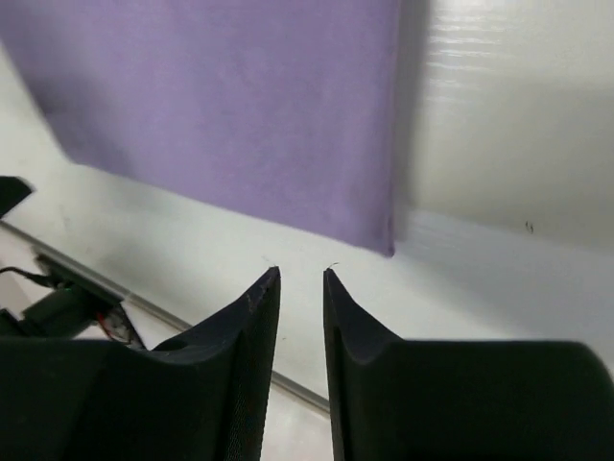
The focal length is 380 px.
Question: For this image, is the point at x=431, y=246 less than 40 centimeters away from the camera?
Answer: Yes

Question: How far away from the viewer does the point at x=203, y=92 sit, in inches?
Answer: 7.1 inches

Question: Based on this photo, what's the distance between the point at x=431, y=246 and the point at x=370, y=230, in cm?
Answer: 2.8 centimeters

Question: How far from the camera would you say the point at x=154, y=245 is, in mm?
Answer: 302 millimeters

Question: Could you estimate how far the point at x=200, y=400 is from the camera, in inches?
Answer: 2.2 inches

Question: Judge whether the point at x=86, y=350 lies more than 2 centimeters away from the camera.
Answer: Yes

